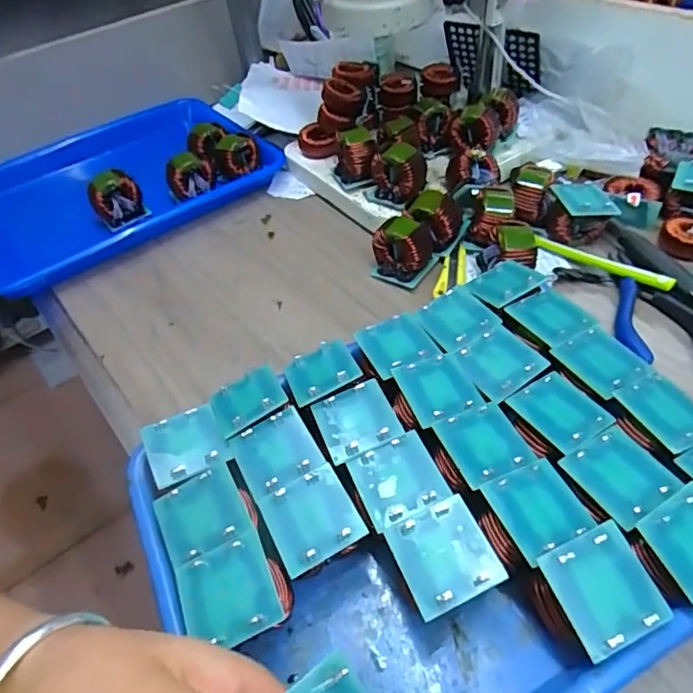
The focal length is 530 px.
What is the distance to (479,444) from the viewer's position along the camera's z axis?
30.3 centimetres

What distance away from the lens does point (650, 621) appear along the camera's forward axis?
237mm

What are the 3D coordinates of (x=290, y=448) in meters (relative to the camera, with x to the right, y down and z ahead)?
(-0.033, 0.060, 0.315)

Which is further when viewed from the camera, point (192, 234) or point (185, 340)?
point (192, 234)

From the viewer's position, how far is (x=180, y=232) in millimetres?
545

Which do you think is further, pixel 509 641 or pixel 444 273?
pixel 444 273

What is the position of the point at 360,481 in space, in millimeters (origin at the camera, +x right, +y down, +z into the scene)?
(8, 76, 299)

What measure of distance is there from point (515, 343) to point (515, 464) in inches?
3.58

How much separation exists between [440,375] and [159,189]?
21.66 inches

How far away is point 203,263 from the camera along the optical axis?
51.1 centimetres

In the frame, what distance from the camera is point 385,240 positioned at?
0.45 metres

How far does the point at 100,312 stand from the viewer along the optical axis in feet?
1.58

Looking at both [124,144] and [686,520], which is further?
[124,144]

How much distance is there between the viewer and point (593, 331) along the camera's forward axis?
349 mm

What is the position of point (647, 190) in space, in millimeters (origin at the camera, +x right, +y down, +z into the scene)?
(280, -145, 488)

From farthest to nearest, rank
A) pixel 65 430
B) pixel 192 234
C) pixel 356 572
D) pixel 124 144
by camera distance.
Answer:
pixel 65 430 → pixel 124 144 → pixel 192 234 → pixel 356 572

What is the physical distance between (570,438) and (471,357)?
8.2 cm

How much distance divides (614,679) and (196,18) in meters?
0.82

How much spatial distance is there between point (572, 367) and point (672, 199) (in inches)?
10.13

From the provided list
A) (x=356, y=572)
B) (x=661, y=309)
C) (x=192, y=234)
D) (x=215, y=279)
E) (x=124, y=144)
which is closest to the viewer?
(x=356, y=572)

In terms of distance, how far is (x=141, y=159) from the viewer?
703 millimetres

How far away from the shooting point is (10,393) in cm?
142.6

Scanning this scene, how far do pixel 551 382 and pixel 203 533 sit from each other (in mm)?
222
